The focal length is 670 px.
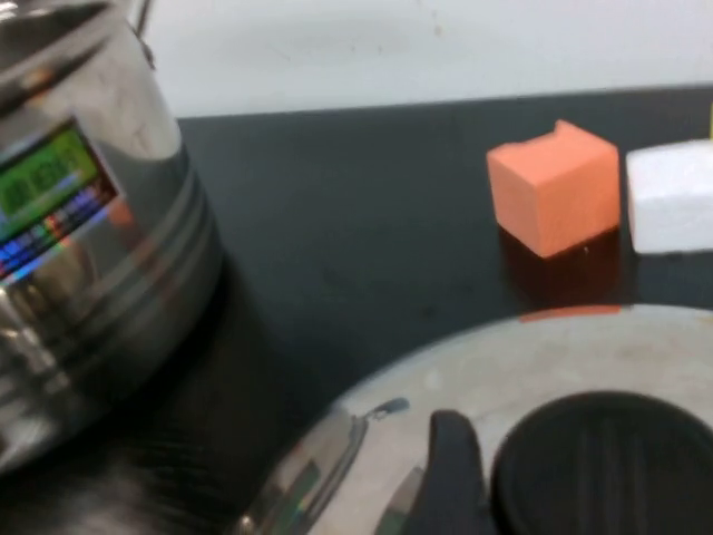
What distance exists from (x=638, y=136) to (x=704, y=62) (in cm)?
6.3

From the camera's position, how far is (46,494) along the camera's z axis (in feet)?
0.802

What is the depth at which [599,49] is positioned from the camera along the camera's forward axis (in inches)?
14.96

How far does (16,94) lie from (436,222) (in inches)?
7.33

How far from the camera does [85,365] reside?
250 mm

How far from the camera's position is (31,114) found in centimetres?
21.0

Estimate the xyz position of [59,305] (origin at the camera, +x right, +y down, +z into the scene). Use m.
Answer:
(-0.102, 0.008, 0.235)

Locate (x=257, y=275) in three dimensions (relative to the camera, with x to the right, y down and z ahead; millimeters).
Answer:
(-46, -3, 319)

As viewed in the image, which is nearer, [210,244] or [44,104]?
[44,104]

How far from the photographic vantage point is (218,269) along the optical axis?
322 mm

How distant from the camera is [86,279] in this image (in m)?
0.239

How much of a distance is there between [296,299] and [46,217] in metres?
0.110

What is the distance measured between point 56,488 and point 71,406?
0.029 m

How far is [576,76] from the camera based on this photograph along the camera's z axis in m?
0.394

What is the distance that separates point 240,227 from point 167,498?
6.49 inches

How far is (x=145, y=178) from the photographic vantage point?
25.8cm

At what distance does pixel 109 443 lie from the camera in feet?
0.841

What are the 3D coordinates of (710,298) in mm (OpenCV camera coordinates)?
(128, 6, 245)

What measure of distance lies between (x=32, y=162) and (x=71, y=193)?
0.017 m
